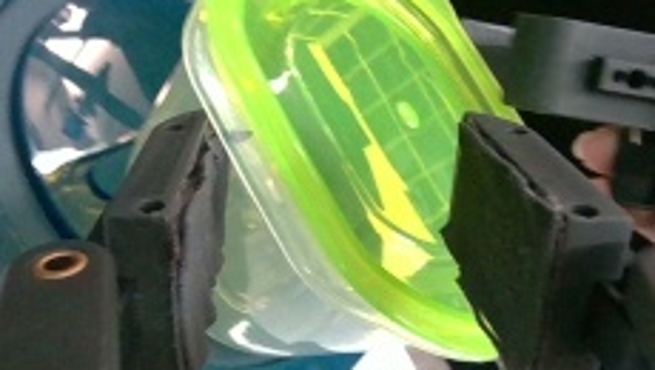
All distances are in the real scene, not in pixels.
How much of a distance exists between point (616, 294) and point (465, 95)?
9.6 centimetres

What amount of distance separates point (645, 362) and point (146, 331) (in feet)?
0.19

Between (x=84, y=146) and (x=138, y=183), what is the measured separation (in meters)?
0.08

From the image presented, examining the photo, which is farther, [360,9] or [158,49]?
[158,49]

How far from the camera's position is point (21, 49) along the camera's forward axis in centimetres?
14.8

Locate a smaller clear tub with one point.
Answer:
(277,300)

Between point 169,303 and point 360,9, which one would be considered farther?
point 360,9

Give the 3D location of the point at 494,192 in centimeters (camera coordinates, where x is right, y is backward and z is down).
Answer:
(2.4, -9.2, 0.1)

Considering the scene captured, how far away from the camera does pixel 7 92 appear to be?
0.14 metres

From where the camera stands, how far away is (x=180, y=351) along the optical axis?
0.08 m

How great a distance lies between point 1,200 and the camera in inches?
4.96

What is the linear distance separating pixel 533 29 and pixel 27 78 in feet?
0.42

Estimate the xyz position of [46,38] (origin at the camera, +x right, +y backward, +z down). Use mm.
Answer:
(-74, -156, -39)

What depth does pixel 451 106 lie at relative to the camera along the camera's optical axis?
16.2 centimetres

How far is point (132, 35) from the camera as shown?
18.2 cm

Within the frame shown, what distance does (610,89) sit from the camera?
0.16 metres

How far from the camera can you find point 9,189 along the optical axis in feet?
0.42

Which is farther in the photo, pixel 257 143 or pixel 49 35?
pixel 49 35
